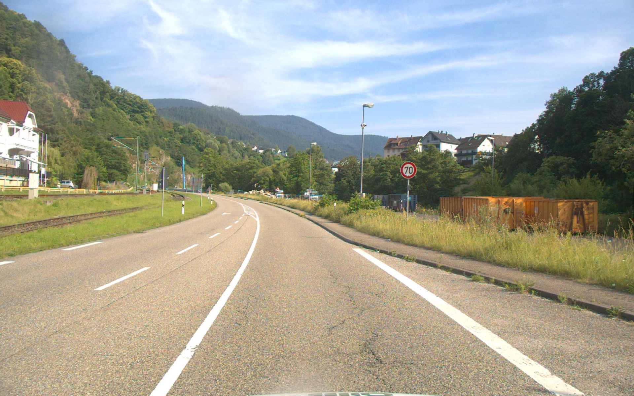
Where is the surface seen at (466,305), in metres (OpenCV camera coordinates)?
(2.16, 1.57, 7.97)

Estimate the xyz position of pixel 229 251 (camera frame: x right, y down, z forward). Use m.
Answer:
(-2.89, 1.67, 16.57)

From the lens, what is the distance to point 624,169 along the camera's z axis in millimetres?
32060

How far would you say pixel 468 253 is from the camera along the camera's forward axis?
13.5 m

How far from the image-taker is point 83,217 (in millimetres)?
34727

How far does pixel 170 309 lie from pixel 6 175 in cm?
6508

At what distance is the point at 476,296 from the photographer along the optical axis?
28.9ft

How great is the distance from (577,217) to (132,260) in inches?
1116

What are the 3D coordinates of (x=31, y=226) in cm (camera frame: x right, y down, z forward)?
(-1427, 150, 2616)

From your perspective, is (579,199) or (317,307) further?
(579,199)

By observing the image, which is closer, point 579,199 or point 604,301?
point 604,301

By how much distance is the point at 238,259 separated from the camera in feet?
46.8

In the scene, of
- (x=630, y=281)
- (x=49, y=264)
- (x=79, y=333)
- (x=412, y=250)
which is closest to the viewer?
(x=79, y=333)

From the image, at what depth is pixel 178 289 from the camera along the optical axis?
9523 millimetres

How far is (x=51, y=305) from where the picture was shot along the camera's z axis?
8077 mm

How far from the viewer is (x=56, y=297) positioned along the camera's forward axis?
8.68m

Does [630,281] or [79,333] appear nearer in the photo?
[79,333]

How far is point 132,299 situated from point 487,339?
5.48 metres

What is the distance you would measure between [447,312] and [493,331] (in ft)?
3.52

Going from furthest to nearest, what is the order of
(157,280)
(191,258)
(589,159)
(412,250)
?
(589,159) > (412,250) > (191,258) > (157,280)

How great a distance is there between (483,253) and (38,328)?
9.81 m

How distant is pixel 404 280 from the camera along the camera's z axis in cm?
1049

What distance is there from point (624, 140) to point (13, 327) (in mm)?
33147
